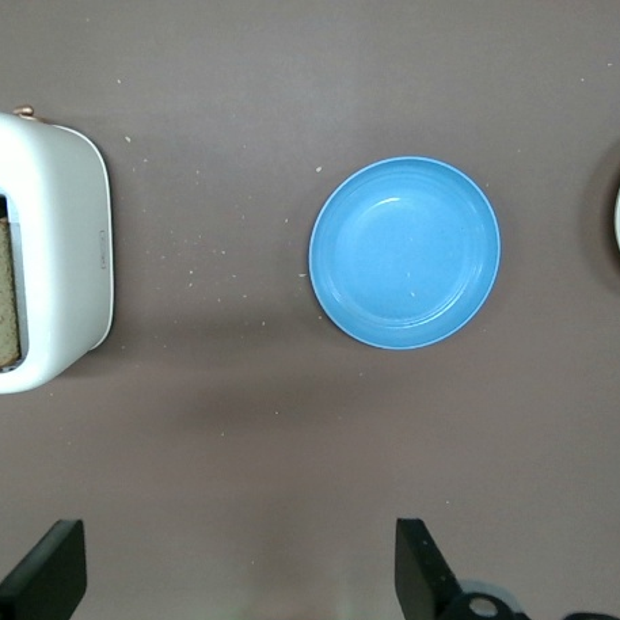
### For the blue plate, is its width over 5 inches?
Yes.

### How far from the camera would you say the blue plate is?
21.9 inches.

